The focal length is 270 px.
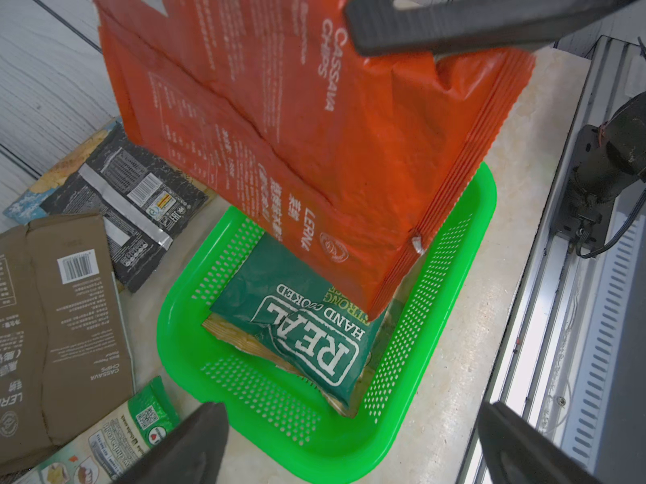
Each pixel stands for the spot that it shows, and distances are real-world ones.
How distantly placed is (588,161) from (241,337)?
1.730 feet

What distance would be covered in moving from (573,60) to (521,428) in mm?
674

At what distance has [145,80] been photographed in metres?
0.192

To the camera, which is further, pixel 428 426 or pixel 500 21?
pixel 428 426

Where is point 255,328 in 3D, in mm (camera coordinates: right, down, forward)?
(-74, 92, 305)

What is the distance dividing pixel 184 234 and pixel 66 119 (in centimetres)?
25.6

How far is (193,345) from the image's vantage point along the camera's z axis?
0.300 metres

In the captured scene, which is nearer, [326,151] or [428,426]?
[326,151]

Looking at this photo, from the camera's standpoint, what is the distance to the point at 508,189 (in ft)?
1.322

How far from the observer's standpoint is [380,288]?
17.0cm

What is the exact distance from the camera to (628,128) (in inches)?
11.47

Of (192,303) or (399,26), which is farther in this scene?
(192,303)

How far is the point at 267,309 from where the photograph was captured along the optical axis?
31.2cm

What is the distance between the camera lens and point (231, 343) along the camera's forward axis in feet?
1.043

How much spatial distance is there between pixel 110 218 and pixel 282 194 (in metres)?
0.345

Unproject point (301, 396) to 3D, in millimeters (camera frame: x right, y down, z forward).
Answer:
(-24, 175, 324)

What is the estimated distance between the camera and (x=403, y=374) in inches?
9.99

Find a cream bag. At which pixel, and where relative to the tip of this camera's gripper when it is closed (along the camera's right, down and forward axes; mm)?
(237, 341), offset (-106, 56, 228)
